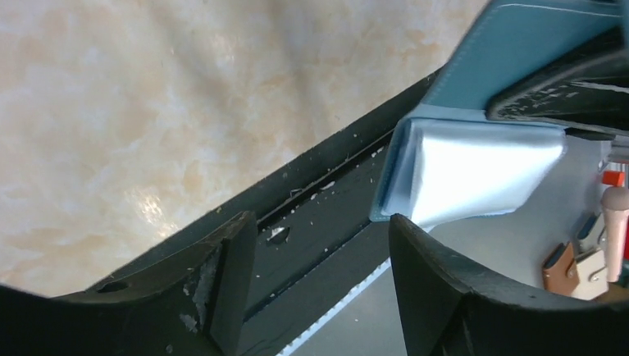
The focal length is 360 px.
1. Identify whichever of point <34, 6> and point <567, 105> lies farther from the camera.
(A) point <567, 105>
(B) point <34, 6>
B
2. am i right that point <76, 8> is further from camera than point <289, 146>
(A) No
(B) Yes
A
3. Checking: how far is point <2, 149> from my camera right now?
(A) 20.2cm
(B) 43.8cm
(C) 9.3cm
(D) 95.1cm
A
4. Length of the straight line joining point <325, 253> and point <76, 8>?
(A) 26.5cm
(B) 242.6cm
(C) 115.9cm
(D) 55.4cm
A
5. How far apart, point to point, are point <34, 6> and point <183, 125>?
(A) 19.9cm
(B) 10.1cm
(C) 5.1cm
B
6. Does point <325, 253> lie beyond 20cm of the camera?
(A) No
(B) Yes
B
